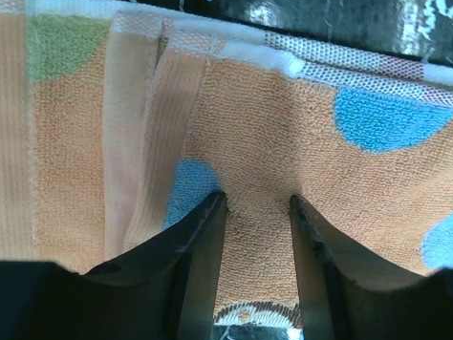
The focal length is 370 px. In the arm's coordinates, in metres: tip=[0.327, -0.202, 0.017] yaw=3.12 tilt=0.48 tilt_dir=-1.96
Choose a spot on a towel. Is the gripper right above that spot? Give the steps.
Towel: pixel (123, 111)
Where the gripper would land: (255, 205)
Error right in the image ≈ -0.045 m
Error up in the image ≈ 0.041 m
Image right, in the arm's axes = (cos(yaw), sin(yaw)) = (cos(3.12), sin(3.12)) = (-1.000, 0.022)
Image up, in the arm's axes = (-sin(yaw), cos(yaw)) = (-0.022, -1.000)
Move = error right * image right + error up * image up = -0.045 * (-1.000, 0.022) + 0.041 * (-0.022, -1.000) = (0.044, -0.042) m
Target = tip + move = (0.327, -0.202) + (0.044, -0.042) = (0.371, -0.244) m
Distance to move = sqrt(0.044^2 + (-0.042)^2) = 0.061 m
Lined up (within 0.02 m)? 0.061 >= 0.02, so no
